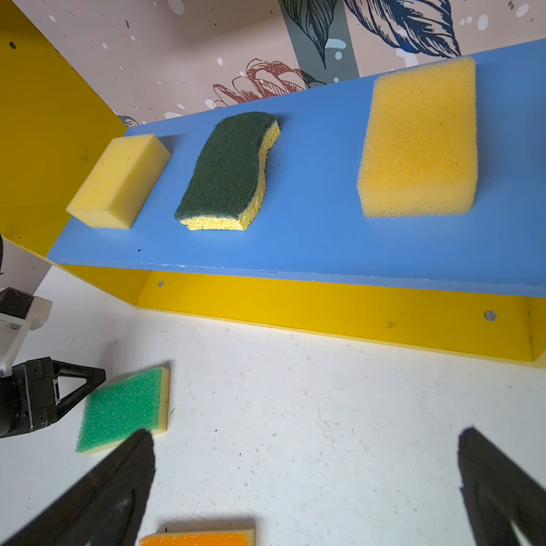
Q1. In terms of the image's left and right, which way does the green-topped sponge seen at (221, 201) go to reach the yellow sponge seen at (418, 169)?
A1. right

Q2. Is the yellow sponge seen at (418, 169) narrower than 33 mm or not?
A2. nope

